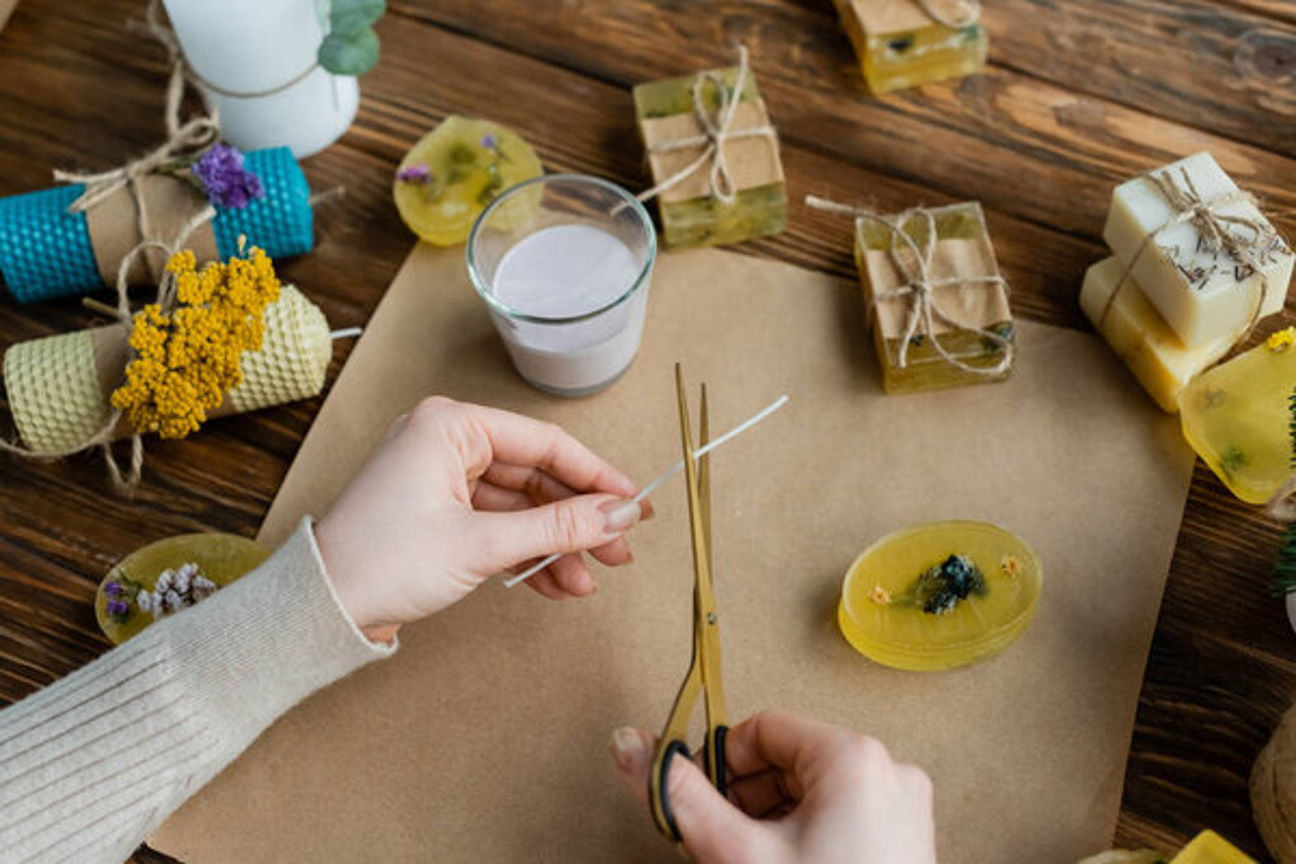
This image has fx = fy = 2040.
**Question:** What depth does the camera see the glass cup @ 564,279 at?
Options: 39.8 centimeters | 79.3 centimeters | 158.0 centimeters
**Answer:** 79.3 centimeters

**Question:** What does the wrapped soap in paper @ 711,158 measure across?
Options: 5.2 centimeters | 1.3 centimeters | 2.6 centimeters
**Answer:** 5.2 centimeters

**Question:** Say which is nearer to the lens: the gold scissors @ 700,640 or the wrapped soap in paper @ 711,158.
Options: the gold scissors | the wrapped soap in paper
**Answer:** the gold scissors

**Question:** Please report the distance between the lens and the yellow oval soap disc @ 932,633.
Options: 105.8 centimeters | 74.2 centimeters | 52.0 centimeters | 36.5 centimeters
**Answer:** 74.2 centimeters

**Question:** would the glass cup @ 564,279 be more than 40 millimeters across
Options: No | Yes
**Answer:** Yes

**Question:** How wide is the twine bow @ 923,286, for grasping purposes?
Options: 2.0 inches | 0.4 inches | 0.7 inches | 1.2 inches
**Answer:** 2.0 inches

